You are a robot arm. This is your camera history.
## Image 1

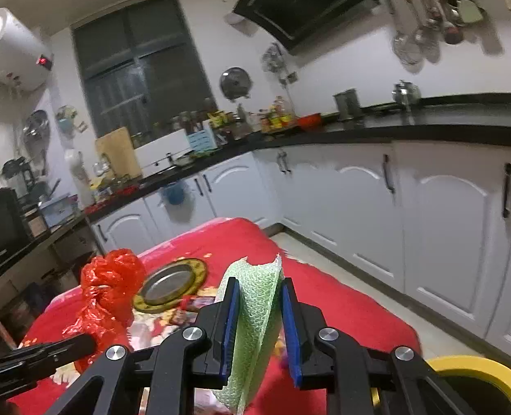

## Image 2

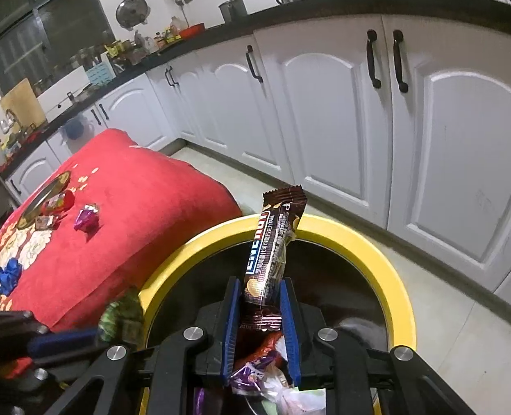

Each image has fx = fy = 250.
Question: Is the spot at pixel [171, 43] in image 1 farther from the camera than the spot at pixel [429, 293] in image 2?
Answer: Yes.

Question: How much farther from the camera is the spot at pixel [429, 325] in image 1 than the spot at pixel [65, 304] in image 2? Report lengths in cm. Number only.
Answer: 51.5

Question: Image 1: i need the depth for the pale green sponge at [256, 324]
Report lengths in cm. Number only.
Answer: 10.6

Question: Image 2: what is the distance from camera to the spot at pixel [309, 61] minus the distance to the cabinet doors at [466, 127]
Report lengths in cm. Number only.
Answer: 21.1

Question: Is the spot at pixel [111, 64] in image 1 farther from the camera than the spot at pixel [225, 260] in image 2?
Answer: Yes.

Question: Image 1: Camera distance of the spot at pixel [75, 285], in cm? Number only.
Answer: 101.9

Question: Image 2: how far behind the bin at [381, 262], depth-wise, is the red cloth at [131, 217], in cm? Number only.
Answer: 7.0

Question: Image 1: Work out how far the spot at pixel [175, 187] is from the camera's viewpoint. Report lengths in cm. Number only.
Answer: 160.1

